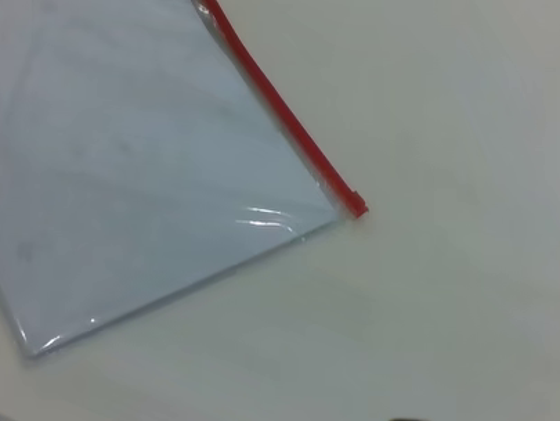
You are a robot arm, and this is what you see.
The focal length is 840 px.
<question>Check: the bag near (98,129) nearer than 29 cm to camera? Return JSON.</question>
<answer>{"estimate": false}</answer>
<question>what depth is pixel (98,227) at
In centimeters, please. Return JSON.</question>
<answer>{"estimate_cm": 53.4}</answer>
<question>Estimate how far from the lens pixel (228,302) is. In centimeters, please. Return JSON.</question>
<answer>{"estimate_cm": 51.4}</answer>
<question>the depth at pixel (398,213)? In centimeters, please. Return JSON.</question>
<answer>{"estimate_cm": 56.3}</answer>
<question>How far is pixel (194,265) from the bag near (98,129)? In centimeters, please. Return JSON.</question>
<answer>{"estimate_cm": 12.4}</answer>
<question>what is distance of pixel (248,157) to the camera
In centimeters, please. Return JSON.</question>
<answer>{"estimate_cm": 57.6}</answer>
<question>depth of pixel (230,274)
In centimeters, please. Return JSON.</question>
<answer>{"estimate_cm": 52.5}</answer>
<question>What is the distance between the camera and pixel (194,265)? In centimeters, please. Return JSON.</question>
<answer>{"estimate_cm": 52.6}</answer>
